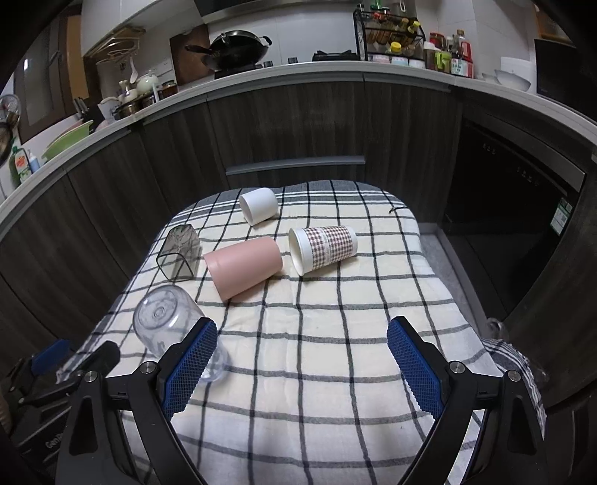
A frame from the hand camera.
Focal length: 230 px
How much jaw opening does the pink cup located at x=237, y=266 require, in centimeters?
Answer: about 6.3 cm
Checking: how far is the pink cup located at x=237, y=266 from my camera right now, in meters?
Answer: about 0.299 m
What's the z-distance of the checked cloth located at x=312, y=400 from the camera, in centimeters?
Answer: about 21.2 cm
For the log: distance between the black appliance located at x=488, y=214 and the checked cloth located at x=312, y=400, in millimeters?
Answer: about 782 mm
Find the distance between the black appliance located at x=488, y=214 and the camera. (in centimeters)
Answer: about 58.3 cm
